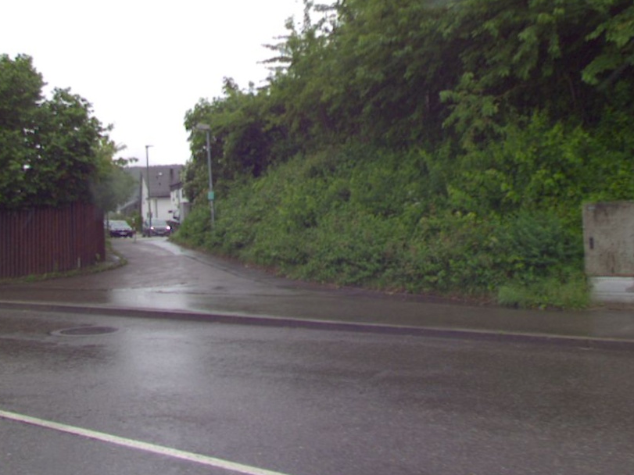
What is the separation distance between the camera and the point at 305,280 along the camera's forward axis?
16.4 meters

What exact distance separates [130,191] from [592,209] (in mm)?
13382

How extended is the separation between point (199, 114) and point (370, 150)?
1218 cm

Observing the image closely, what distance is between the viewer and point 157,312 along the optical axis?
12.6 meters

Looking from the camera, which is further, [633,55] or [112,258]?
[112,258]

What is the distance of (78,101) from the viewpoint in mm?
19065

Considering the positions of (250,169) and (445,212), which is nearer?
(445,212)

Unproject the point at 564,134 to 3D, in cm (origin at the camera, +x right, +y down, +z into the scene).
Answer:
(415, -170, 1366)

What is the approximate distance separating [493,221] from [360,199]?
13.4 ft

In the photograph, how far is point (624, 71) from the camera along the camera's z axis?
15.0 metres

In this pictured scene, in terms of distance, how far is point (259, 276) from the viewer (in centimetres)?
1807

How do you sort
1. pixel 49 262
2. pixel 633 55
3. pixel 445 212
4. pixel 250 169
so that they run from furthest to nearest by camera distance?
pixel 250 169 > pixel 49 262 > pixel 445 212 > pixel 633 55

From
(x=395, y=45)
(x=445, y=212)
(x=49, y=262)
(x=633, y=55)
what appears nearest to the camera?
(x=633, y=55)

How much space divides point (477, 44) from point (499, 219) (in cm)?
337

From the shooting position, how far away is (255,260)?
746 inches

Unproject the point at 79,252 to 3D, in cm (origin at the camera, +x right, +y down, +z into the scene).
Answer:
(-612, 39, 1961)

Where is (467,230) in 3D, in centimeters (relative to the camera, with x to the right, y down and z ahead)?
(255, -12, 1380)

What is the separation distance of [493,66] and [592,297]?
5867 mm

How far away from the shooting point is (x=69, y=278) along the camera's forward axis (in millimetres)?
18717

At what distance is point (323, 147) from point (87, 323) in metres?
11.6

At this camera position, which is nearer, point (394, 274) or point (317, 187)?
point (394, 274)

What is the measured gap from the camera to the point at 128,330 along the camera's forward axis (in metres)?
11.4

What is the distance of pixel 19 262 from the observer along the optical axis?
18.6 m
